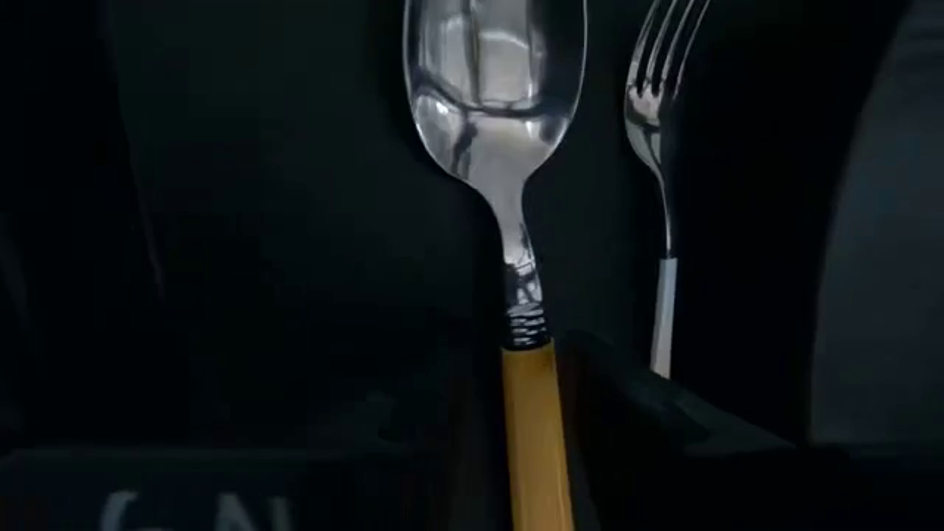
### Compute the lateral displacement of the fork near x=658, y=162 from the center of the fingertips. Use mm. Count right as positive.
39

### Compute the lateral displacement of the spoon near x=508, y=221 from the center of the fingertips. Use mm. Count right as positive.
-3

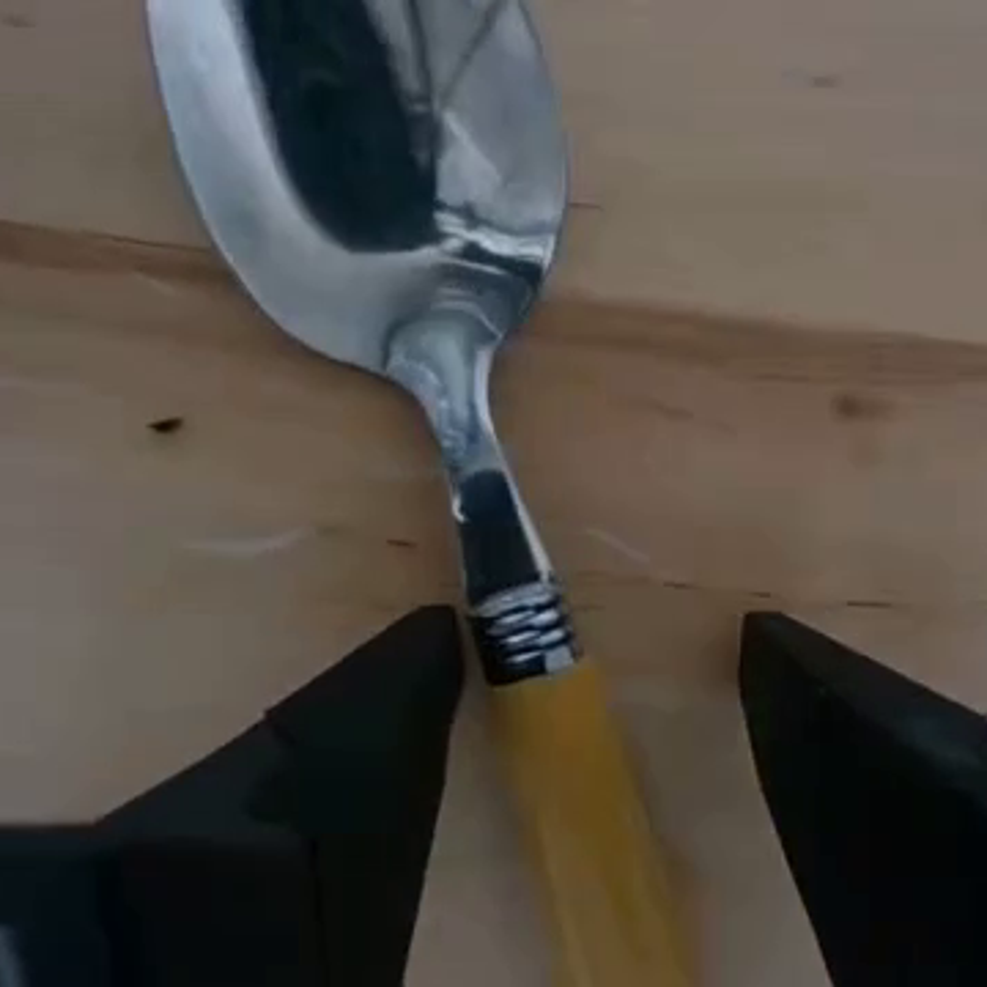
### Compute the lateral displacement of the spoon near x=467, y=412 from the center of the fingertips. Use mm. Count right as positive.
-16

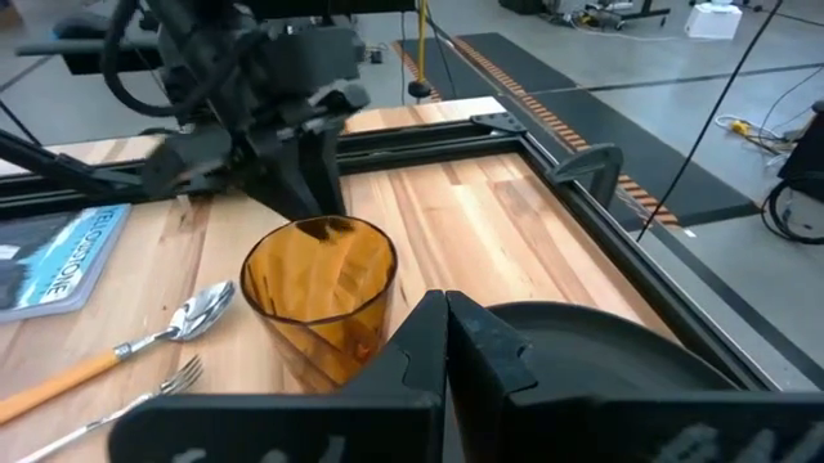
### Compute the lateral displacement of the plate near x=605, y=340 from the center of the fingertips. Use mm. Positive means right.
136

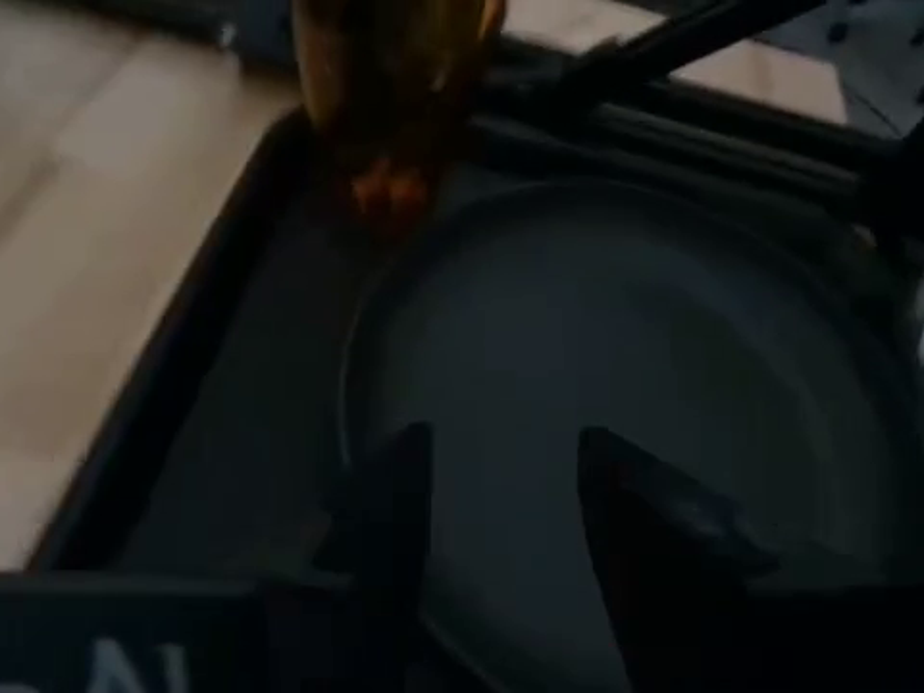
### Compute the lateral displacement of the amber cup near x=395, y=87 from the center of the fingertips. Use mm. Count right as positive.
-38

